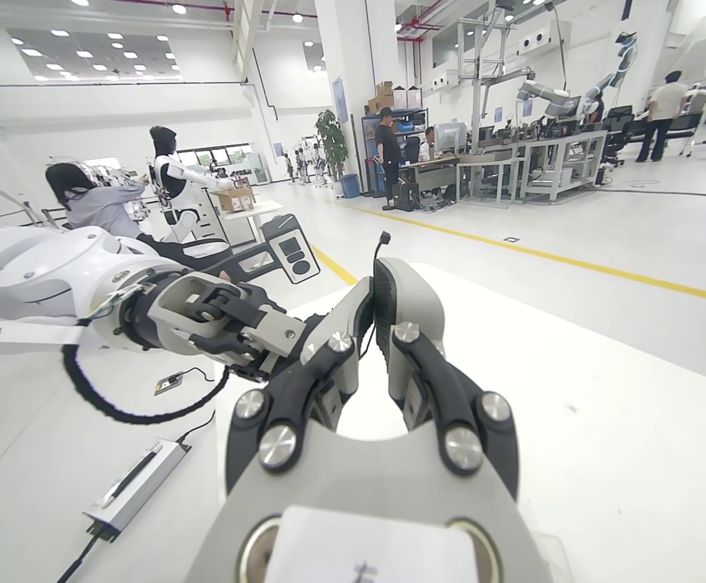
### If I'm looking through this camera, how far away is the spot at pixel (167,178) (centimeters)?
About 226.5 cm.

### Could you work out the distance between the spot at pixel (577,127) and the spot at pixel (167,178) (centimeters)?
469.2 cm

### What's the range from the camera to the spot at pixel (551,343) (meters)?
Looks like 0.420 m.

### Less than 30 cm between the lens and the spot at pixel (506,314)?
No.

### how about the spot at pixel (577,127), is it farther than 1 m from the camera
Yes.

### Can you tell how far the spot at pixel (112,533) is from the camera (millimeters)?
Its depth is about 809 mm.

